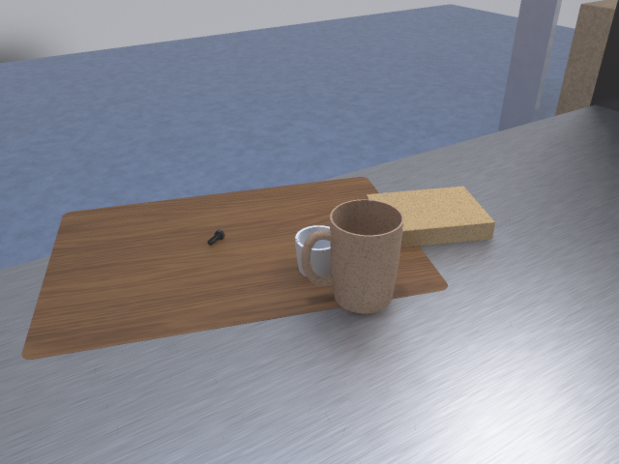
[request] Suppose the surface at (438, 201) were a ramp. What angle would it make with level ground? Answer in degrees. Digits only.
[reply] 0
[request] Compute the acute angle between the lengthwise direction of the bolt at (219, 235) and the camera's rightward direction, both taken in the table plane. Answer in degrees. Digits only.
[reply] 63
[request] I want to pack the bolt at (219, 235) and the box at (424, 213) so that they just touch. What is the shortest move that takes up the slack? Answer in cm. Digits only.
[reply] 20.3
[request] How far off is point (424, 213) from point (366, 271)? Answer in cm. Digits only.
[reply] 20.3
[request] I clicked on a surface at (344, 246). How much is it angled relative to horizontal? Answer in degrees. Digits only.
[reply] 89
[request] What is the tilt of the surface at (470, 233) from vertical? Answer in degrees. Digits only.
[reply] 0
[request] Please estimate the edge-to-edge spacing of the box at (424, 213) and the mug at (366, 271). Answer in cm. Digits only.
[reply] 6.3
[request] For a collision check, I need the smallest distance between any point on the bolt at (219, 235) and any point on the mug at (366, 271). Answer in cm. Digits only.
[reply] 16.6
